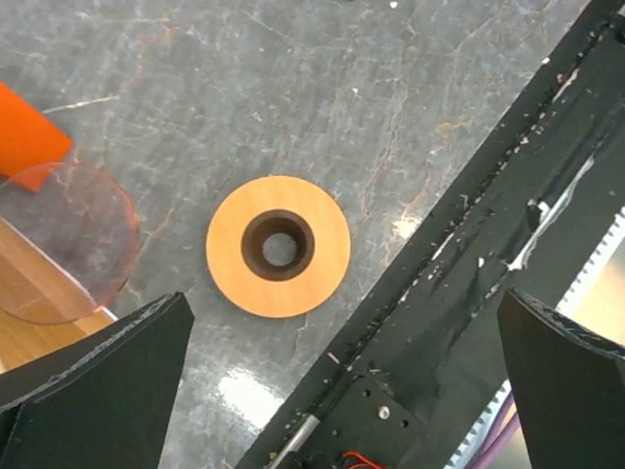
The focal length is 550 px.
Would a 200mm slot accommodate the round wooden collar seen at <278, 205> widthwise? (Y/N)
Y
